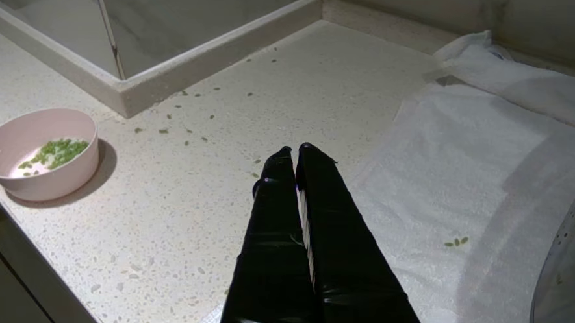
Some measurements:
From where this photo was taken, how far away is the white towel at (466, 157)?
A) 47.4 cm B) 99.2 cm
A
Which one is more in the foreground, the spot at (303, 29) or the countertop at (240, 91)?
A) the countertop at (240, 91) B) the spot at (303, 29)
A
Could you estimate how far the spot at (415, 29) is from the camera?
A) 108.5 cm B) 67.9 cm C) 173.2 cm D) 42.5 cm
B
